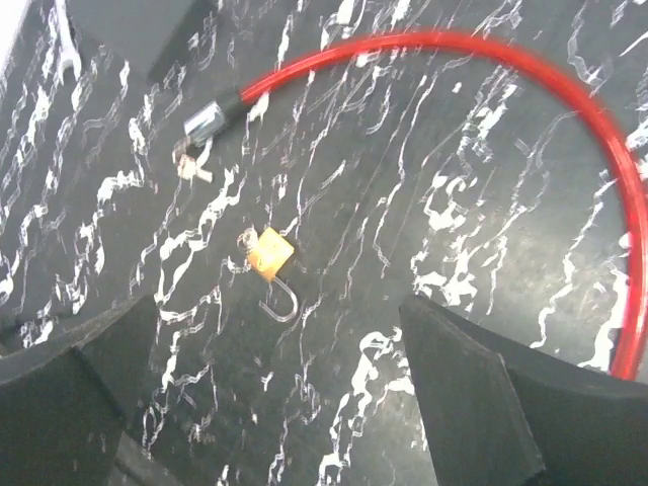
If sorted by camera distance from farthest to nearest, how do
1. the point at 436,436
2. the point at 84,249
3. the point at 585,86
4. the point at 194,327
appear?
the point at 84,249 → the point at 194,327 → the point at 585,86 → the point at 436,436

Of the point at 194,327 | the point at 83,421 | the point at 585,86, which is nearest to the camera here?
the point at 83,421

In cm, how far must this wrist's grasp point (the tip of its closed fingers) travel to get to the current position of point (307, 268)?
22.4

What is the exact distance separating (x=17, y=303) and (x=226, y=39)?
1.249 feet

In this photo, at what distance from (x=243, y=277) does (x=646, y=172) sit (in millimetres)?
304

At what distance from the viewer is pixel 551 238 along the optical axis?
31.7 cm

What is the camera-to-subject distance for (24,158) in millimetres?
498

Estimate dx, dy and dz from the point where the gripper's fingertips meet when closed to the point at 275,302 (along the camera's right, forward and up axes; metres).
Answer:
(-0.021, 0.230, -0.032)

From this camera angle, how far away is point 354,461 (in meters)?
0.344

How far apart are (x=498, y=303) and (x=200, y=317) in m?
0.251

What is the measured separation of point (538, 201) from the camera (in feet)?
1.058

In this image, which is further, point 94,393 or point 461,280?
point 461,280

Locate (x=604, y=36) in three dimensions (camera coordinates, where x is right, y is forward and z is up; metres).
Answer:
(0.192, 0.320, 0.142)

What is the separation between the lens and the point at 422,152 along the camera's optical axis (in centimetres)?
35.1

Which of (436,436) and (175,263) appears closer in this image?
(436,436)

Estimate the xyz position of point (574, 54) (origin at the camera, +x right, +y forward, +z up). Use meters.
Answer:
(0.175, 0.325, 0.133)

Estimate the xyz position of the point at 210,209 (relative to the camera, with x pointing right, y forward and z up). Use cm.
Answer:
(-10.8, 40.7, 3.2)

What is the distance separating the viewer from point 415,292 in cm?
34.3

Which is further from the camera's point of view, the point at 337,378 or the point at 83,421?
the point at 337,378

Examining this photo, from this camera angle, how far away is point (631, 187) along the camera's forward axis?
0.982ft

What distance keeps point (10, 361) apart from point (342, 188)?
30.5cm

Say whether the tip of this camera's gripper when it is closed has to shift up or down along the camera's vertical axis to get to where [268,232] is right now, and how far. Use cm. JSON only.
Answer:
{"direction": "up", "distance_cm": 2.8}

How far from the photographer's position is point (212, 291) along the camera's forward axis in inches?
15.68

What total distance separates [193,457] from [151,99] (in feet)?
1.164

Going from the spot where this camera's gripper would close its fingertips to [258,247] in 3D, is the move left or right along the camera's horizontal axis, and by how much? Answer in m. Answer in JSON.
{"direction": "left", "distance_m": 0.036}

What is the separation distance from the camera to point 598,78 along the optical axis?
0.318 meters

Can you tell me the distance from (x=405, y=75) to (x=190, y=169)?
212 millimetres
